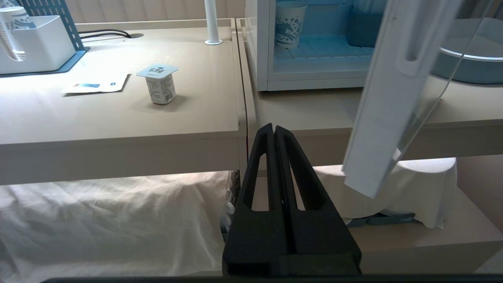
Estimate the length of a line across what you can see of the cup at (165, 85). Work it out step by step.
Physical size ≈ 7.8 cm
Edges: (152, 64), (173, 99)
Apparent size = sqrt((173 - 152)^2 + (99 - 64)^2) = 41 px
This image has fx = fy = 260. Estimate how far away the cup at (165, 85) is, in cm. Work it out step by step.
Depth = focal length * physical size / apparent size = 260 * 7.8 / 41 = 49.5 cm
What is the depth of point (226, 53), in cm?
75.1
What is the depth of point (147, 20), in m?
0.963
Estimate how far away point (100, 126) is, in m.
0.463
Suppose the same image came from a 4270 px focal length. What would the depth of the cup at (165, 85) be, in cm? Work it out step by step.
Depth = focal length * physical size / apparent size = 4270 * 7.8 / 41 = 812.3 cm
